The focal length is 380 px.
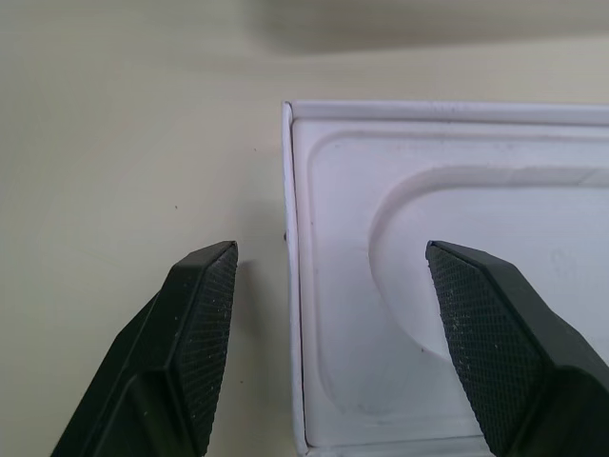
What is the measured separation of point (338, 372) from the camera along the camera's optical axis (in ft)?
0.30

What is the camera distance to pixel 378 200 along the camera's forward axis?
11.0 centimetres

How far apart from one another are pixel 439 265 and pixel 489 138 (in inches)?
2.16

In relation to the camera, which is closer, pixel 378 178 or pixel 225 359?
pixel 225 359

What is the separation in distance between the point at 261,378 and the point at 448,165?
0.272ft

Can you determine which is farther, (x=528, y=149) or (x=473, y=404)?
(x=528, y=149)

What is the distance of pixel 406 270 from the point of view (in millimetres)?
108

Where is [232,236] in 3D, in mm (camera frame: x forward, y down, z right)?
(108, 3, -19)

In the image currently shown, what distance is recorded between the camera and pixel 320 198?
10.8 centimetres

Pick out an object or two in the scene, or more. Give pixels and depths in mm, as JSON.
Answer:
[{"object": "lid", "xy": [495, 200], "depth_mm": 122}]

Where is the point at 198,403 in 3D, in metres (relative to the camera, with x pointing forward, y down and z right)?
(0.066, 0.031, -0.018)

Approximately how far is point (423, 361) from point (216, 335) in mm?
52

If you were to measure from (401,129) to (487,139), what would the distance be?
0.093 feet

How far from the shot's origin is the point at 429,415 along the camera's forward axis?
8.9cm

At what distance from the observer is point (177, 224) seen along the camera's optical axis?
114 millimetres

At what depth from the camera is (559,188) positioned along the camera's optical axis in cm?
12.5

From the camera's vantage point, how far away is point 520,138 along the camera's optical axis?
0.398 feet
